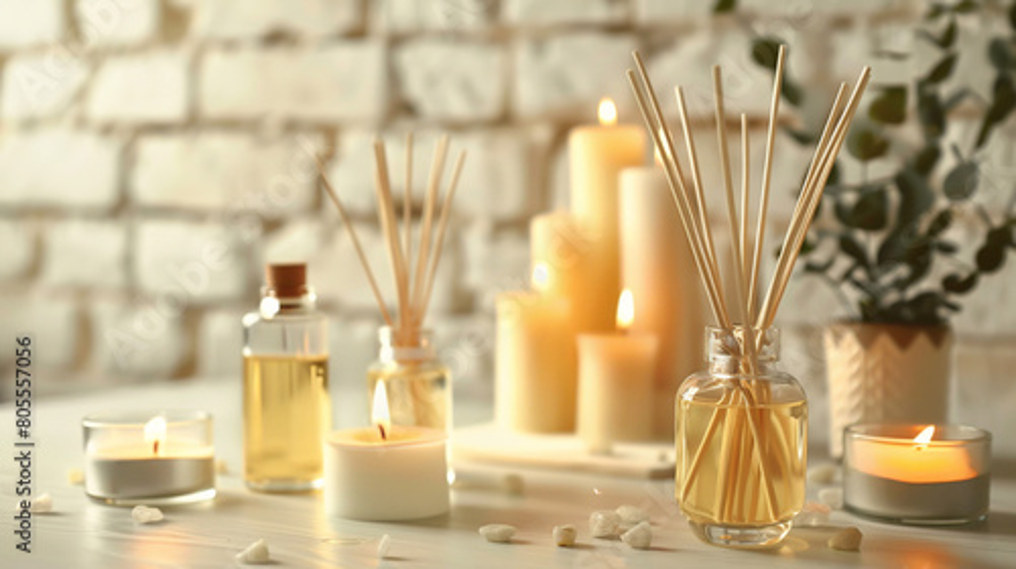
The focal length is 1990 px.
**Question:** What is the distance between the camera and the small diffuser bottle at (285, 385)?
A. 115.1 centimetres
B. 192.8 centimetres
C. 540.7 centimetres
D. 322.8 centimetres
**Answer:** A. 115.1 centimetres

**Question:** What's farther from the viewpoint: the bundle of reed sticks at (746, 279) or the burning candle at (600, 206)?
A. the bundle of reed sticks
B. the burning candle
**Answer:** B. the burning candle

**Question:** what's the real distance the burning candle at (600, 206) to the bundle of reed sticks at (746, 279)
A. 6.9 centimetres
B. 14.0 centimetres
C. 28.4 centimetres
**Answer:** C. 28.4 centimetres

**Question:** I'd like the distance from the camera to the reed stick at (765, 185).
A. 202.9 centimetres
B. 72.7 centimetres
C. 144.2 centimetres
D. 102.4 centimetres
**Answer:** D. 102.4 centimetres

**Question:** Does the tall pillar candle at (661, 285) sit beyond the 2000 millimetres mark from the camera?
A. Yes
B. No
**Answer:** B. No

